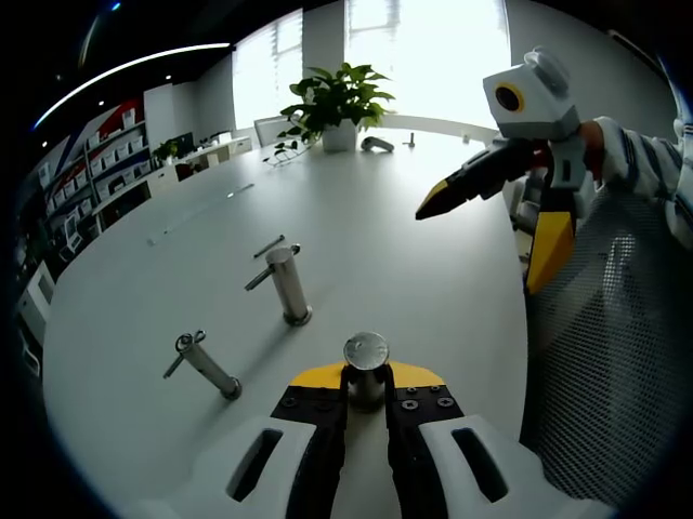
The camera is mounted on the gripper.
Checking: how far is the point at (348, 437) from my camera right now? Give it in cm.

About 11.2 centimetres from the camera.

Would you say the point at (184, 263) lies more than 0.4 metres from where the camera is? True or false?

False

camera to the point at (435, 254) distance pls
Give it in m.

Close to 0.259 metres.

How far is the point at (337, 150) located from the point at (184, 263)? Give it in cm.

Roughly 69.8 centimetres.

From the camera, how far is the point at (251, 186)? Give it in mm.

Around 496 millimetres.

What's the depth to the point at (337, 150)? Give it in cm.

Looks like 78.4 centimetres.

